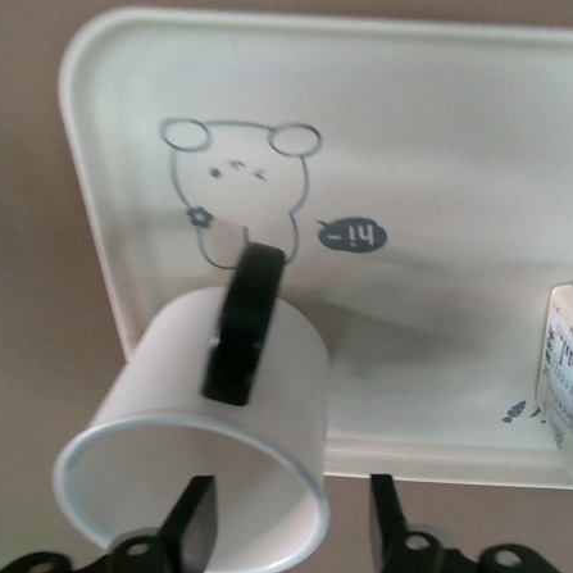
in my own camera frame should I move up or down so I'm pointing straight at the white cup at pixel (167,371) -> up
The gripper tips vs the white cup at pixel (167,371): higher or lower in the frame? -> lower
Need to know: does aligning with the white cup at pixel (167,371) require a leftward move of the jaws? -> yep
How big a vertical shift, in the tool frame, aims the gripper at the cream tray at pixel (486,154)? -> 11.9 centimetres up
